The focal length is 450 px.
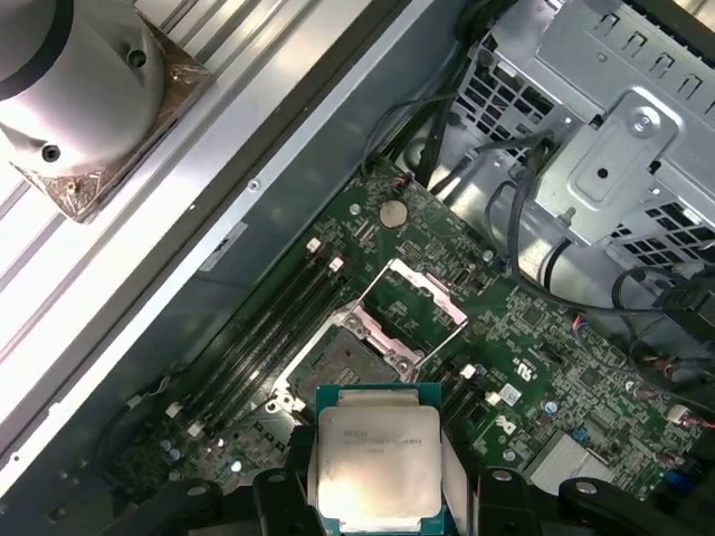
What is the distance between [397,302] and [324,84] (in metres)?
0.176

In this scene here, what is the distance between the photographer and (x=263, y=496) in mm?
101

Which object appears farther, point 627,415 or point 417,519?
point 627,415

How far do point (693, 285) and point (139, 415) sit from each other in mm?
355

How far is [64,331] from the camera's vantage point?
345mm

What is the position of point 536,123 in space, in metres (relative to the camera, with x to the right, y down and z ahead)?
(0.114, -0.093, 0.275)

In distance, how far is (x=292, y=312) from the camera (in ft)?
1.037

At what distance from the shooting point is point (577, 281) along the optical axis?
12.94 inches

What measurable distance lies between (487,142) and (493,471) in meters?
0.277

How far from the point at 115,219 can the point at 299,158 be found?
9.39 inches

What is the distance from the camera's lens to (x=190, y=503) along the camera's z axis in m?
0.099

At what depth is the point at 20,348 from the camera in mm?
345

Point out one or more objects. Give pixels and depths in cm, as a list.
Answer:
- cpu cover (412,305): 31.6 cm

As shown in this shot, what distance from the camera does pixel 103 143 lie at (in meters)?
0.321

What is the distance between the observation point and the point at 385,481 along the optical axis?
0.152m

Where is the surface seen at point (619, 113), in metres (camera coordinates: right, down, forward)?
(0.145, -0.088, 0.241)

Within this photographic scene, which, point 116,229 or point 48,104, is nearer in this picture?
point 48,104

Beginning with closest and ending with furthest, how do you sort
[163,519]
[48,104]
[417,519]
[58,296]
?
[163,519]
[417,519]
[48,104]
[58,296]
